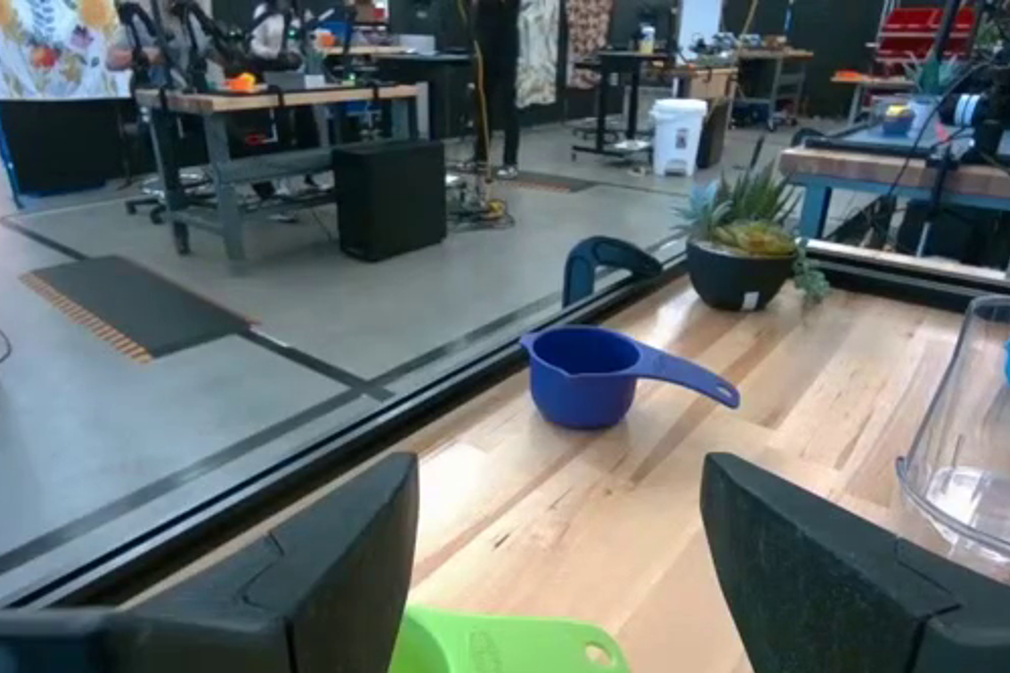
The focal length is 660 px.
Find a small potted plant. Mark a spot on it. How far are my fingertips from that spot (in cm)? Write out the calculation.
Where the fingertips would meet: at (570, 485), depth ≈ 11.0 cm
Small potted plant: at (745, 254), depth ≈ 59.7 cm
Forward = object depth - fingertip depth = 59.7 - 11.0 = 48.7 cm
Right of the fingertips ≈ 20.5 cm
Down from the fingertips ≈ -12.5 cm
Total distance = √(forward² + right² + down²) = √(48.7² + 20.5² + (-12.5)²) = 54.3 cm
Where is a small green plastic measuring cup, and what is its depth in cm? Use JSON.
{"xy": [479, 665], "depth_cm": 21.3}
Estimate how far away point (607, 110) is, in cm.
682.3
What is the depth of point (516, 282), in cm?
346.6
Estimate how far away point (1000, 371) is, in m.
0.517
